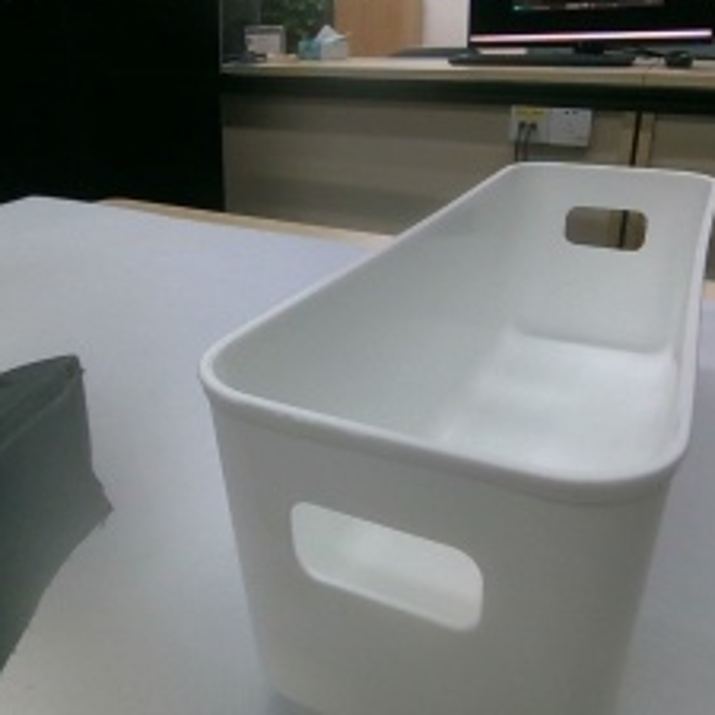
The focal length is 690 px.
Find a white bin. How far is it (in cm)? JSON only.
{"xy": [449, 401], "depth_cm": 31.1}
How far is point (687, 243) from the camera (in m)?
0.33
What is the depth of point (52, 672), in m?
0.19
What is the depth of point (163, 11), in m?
1.43
